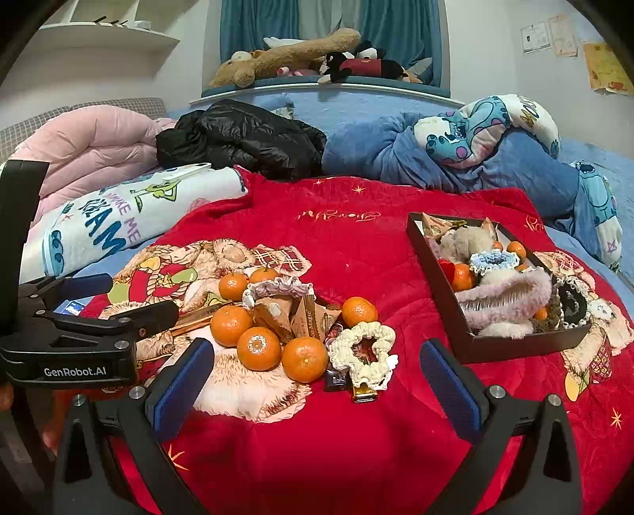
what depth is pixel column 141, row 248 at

approximately 39.9 centimetres

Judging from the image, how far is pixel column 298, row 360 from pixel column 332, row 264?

approximately 18.2 centimetres

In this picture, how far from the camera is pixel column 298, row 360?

approximately 18.5 centimetres

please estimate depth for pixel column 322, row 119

approximately 115.4 centimetres

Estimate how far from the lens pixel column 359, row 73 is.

approximately 98.2 centimetres

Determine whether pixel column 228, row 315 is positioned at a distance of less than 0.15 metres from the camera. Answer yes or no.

no

